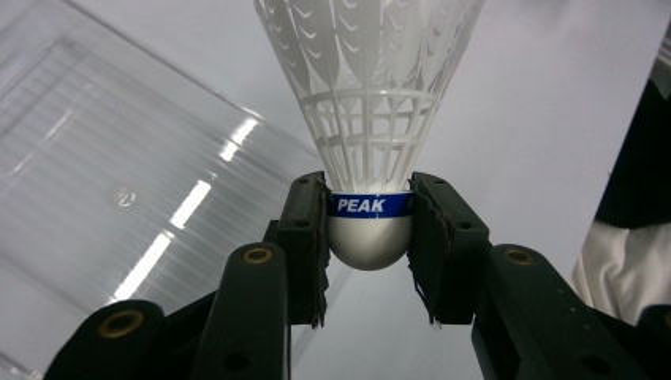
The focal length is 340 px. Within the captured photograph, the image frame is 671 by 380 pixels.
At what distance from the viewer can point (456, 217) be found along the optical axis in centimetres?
8.0

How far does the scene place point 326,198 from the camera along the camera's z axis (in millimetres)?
97

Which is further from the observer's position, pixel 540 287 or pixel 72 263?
pixel 72 263

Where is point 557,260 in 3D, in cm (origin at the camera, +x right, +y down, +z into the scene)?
(17.4, 5.5, 26.7)

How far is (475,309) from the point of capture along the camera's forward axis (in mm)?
78

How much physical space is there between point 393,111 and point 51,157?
0.883 feet

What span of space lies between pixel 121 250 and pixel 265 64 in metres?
0.175

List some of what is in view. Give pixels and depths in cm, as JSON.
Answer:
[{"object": "white plastic shuttlecock", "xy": [372, 119], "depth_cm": 8.2}]

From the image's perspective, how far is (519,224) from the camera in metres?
0.270

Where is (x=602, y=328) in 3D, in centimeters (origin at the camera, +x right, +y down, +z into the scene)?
(4.1, 2.1, 5.2)

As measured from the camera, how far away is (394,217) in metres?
0.092

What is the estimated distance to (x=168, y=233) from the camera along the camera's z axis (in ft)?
0.784

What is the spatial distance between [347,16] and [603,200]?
34.7 centimetres

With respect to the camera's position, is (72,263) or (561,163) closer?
(72,263)

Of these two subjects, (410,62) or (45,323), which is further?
(45,323)

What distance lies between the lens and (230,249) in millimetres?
241

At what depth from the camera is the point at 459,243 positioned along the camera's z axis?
0.075 meters

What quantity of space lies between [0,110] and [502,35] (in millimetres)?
408
